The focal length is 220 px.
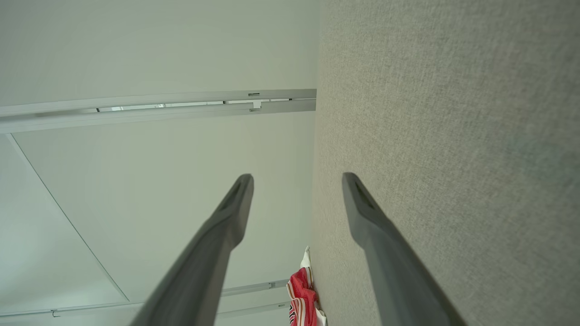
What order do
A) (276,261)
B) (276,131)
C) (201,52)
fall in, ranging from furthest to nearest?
(276,261) > (276,131) > (201,52)

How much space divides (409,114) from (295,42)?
563 mm

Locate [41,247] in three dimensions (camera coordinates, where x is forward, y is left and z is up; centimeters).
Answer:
(82.0, 97.1, -33.7)

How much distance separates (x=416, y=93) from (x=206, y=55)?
2.006 ft

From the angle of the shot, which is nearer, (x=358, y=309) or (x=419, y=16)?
(x=419, y=16)

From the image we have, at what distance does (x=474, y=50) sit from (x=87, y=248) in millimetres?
1234

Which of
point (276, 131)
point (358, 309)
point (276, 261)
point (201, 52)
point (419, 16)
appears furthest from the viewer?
point (276, 261)

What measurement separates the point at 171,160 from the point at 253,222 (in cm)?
39.9

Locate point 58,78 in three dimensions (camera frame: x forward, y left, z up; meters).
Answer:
(0.581, 0.632, 0.229)

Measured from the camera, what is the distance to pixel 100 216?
0.796m

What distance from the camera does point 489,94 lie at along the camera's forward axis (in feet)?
0.358

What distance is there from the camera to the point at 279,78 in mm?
675

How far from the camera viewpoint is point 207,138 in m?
0.727

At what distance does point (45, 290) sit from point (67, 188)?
0.647 m

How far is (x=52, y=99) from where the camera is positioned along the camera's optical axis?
60.5cm

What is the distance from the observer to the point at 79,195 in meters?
0.744

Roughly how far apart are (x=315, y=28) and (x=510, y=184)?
648mm

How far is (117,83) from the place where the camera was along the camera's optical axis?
615mm

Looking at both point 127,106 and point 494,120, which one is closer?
point 494,120

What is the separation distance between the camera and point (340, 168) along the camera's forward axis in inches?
11.91

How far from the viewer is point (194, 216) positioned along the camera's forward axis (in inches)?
33.94

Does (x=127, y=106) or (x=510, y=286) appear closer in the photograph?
(x=510, y=286)

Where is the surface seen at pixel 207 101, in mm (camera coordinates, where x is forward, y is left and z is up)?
(675, 247, 183)
